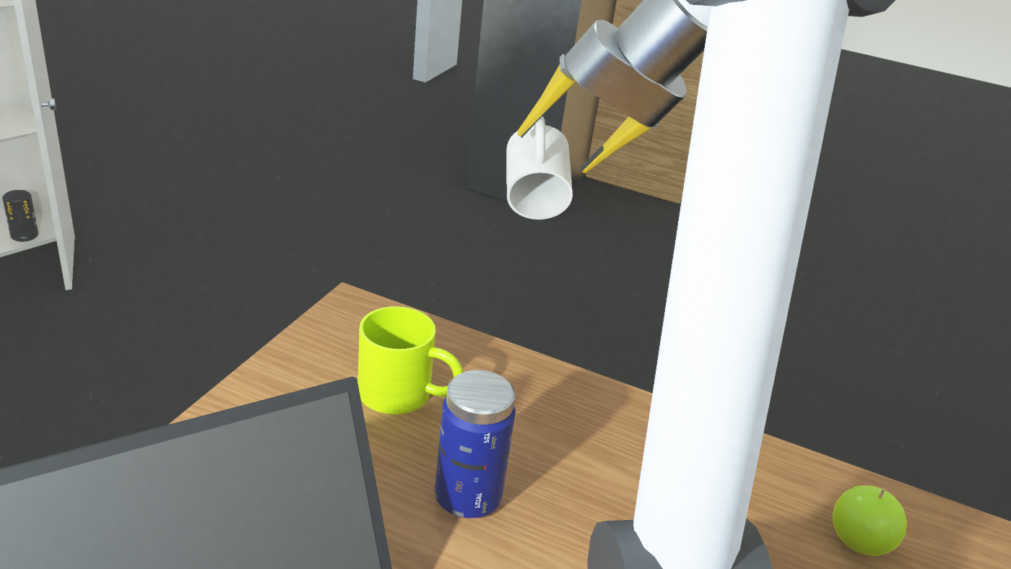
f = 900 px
Which one is more in the foreground, the jar or the mug at (539,187)? Return JSON. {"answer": "jar"}
Across, is the mug at (539,187) bigger than 4 centimeters? Return JSON. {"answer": true}
How far does the jar extend at its longest, in cm? Return JSON. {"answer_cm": 13.2}
Width across the jar, please. (Unit: cm) Return JSON. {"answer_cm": 5.9}
